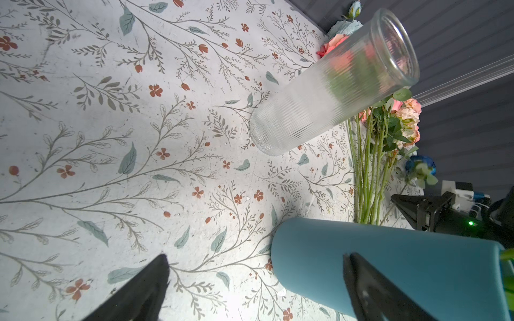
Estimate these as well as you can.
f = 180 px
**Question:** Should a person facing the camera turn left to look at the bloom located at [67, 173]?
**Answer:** no

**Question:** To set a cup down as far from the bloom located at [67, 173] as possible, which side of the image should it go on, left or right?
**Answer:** right

